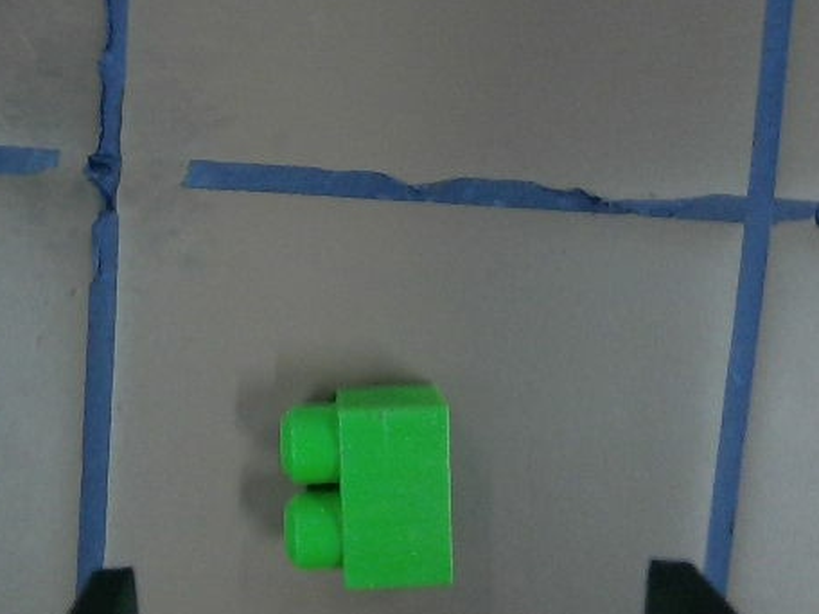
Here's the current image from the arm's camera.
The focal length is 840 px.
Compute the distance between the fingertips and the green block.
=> 120 mm.
